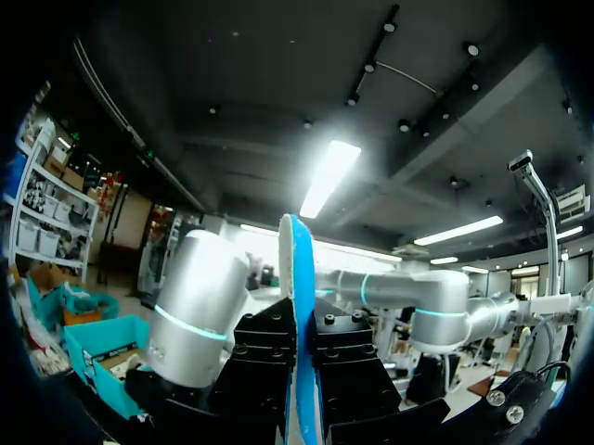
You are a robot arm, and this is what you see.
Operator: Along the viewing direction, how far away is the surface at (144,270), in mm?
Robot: The depth of the surface at (144,270) is 3153 millimeters.
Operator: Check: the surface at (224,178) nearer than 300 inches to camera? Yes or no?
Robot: yes
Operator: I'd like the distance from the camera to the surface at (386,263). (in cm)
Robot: The surface at (386,263) has a depth from the camera of 458.0 centimeters.
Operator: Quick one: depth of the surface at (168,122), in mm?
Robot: In this image, the depth of the surface at (168,122) is roughly 2028 millimeters.
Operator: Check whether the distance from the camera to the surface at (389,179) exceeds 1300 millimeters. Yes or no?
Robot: yes
